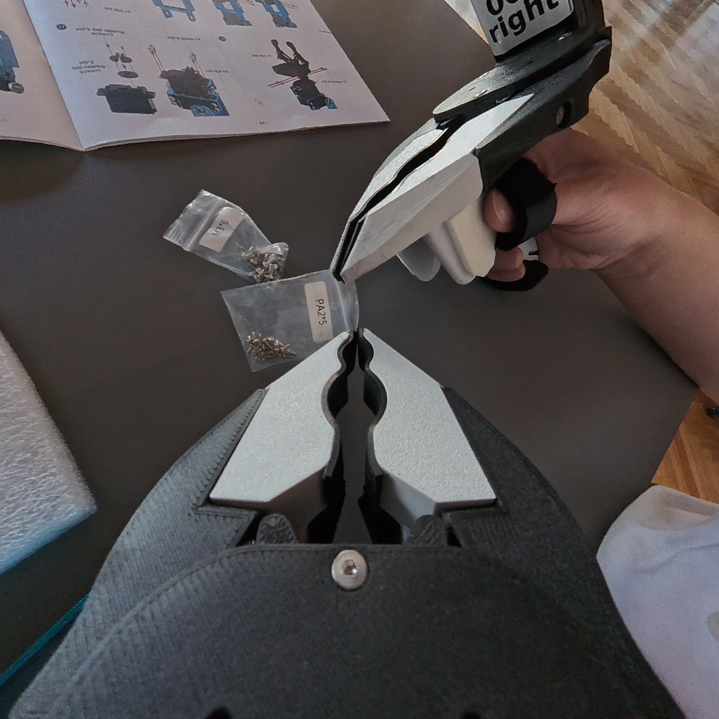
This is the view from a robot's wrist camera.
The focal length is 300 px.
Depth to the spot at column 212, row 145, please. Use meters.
About 0.191 meters
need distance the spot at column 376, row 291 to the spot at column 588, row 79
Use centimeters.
About 12.3 centimeters
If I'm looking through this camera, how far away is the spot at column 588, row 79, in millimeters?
About 112 millimeters
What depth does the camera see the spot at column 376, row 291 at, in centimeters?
About 18.7 centimeters
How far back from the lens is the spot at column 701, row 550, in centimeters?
About 14.9 centimeters
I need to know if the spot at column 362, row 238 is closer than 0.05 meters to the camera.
No
